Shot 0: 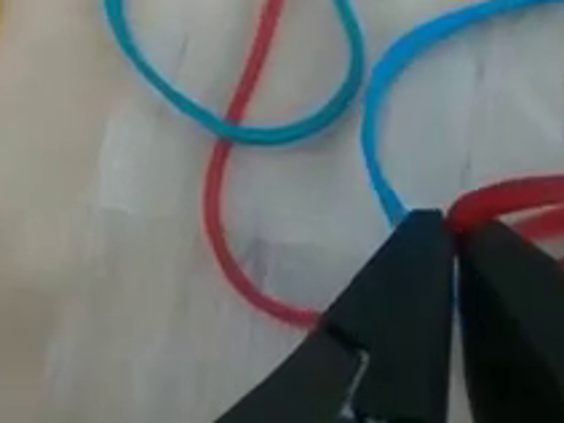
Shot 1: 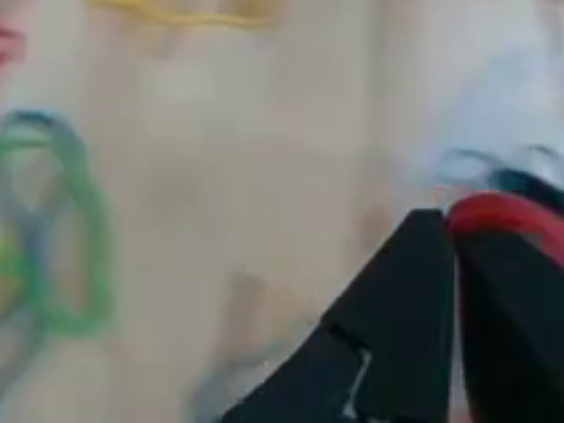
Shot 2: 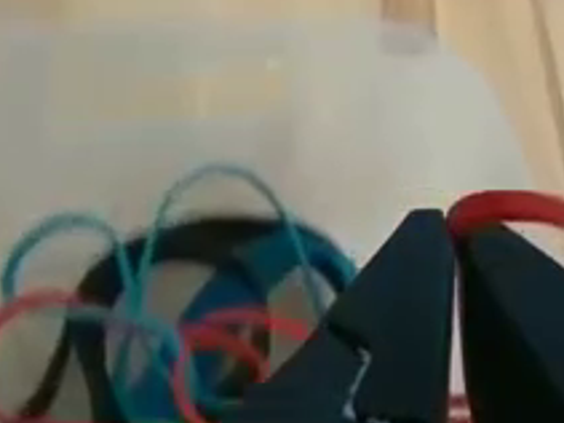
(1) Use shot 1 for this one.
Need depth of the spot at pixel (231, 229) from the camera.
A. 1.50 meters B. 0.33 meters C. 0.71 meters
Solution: B. 0.33 meters
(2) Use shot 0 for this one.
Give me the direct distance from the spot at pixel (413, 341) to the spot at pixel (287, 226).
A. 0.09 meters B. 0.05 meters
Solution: B. 0.05 meters
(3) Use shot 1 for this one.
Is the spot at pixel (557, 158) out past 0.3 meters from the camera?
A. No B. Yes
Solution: B. Yes
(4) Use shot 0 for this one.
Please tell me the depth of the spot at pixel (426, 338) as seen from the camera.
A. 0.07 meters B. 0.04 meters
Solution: A. 0.07 meters
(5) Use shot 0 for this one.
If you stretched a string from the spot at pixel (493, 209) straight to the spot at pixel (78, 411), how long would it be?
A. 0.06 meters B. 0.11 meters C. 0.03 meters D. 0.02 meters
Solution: A. 0.06 meters
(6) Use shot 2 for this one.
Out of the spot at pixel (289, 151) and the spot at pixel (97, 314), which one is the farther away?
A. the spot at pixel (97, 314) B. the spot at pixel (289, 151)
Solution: B. the spot at pixel (289, 151)
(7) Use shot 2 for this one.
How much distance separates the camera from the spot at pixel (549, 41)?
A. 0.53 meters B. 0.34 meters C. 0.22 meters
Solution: B. 0.34 meters
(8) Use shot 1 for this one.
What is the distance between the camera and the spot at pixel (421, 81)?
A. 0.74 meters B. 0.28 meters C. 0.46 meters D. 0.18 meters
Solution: C. 0.46 meters
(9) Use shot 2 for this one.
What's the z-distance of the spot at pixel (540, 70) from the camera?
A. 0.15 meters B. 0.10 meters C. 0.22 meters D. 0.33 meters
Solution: D. 0.33 meters
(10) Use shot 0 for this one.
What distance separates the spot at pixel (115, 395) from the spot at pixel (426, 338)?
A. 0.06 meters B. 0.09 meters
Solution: A. 0.06 meters
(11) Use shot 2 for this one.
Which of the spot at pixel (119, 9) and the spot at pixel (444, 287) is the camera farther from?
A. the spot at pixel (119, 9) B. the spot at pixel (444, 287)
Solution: A. the spot at pixel (119, 9)
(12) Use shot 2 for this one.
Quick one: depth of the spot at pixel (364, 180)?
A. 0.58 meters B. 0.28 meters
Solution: B. 0.28 meters
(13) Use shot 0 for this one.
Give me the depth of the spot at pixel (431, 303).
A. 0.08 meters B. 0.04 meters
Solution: A. 0.08 meters
